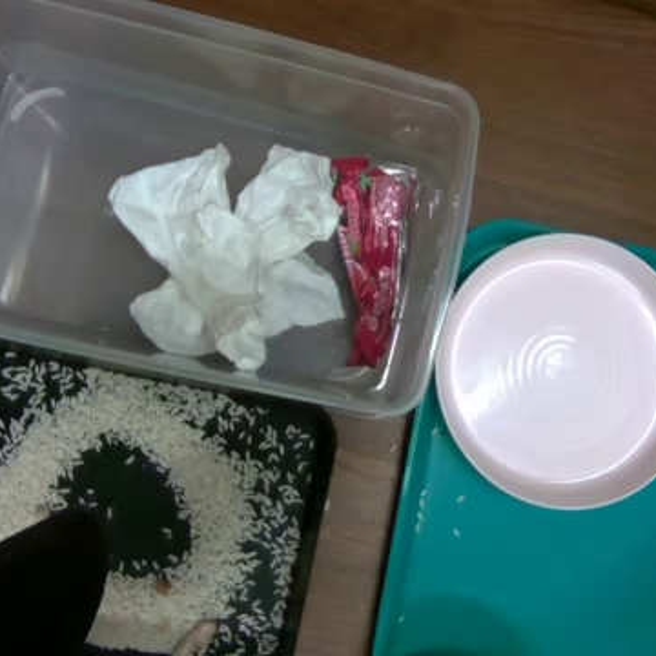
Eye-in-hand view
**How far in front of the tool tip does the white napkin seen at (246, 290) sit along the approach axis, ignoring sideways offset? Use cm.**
about 26.1 centimetres

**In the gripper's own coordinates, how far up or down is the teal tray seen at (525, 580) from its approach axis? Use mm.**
down 259 millimetres

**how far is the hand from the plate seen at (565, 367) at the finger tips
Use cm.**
about 34.6 centimetres

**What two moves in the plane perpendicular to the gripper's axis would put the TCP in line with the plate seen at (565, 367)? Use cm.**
right 12.3 centimetres and down 13.5 centimetres

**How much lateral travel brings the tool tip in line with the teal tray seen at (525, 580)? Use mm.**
right 92 millimetres

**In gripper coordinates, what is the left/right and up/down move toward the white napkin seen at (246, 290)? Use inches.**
left 3.4 inches and down 2.5 inches

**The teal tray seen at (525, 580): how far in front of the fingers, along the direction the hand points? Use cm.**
about 21.7 centimetres

